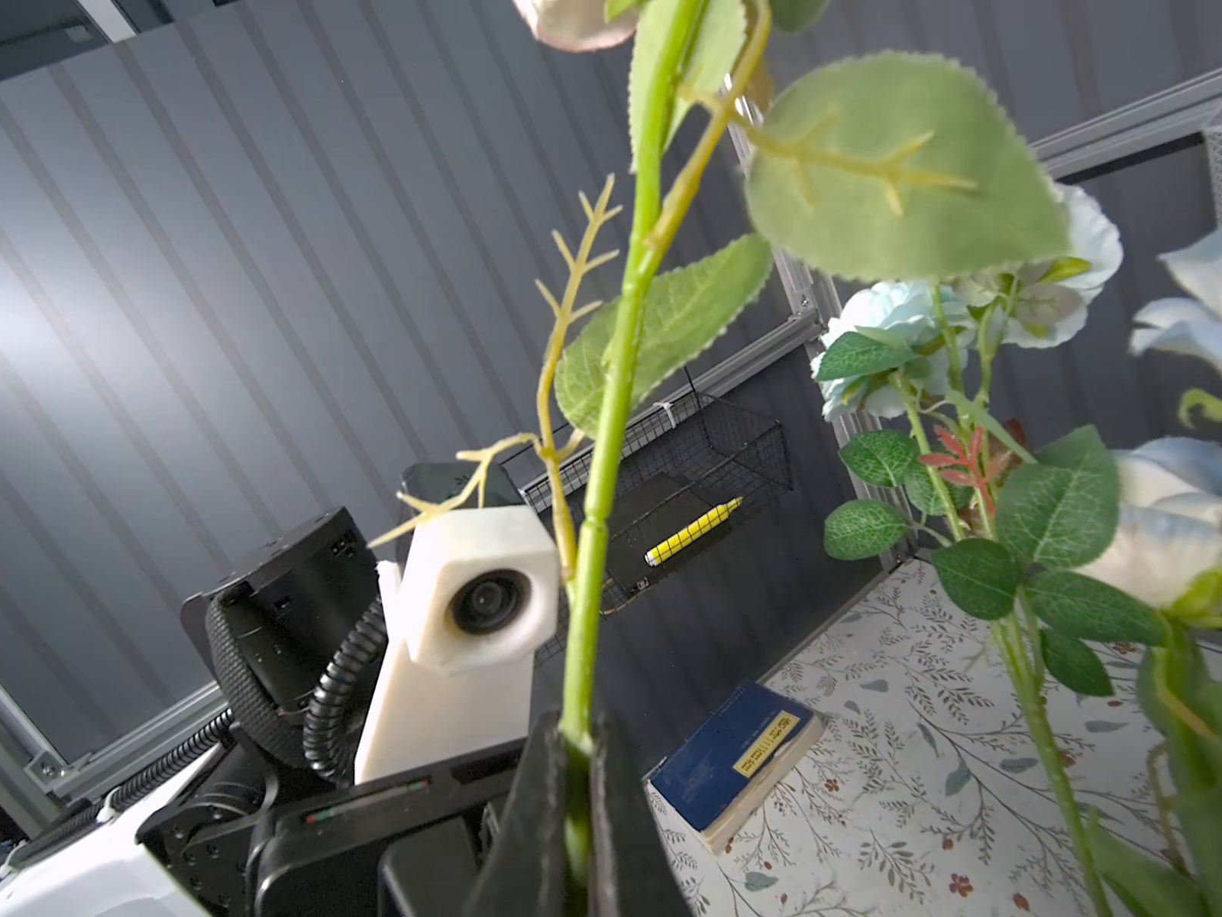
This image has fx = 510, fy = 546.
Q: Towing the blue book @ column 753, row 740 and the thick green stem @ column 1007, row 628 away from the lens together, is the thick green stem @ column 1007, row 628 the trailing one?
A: yes
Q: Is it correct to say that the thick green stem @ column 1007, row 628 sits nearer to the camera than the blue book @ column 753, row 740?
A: yes
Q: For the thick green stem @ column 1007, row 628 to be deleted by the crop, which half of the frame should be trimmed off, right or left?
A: right
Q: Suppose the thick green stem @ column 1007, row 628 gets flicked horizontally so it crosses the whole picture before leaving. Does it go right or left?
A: left
